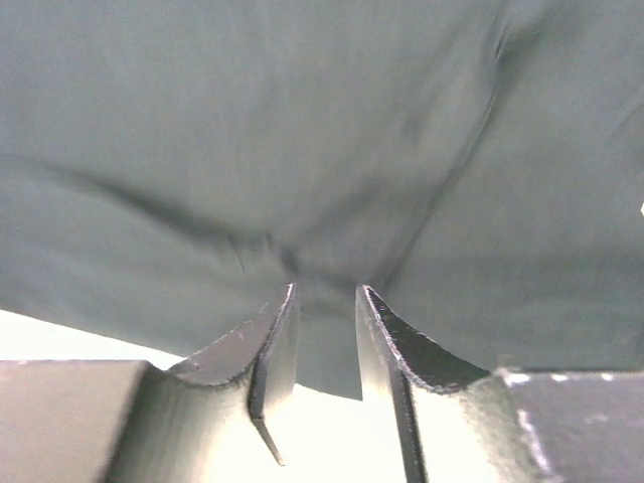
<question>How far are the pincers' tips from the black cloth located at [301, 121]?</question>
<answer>10.7 cm</answer>
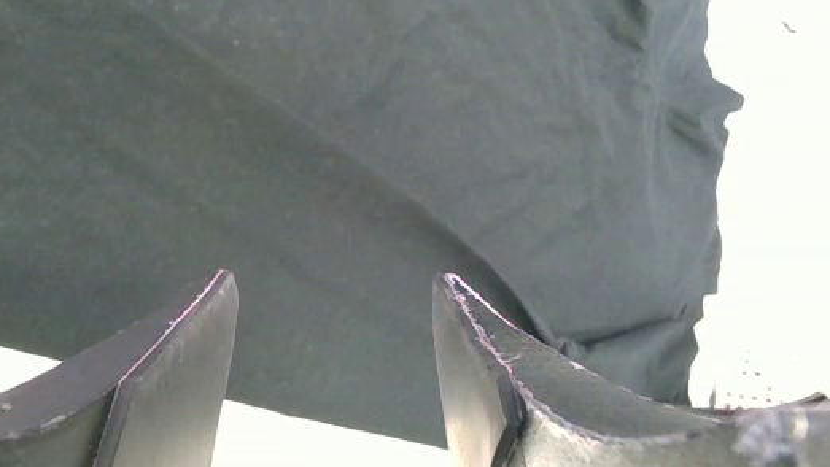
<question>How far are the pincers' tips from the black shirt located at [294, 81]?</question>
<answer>16.3 cm</answer>
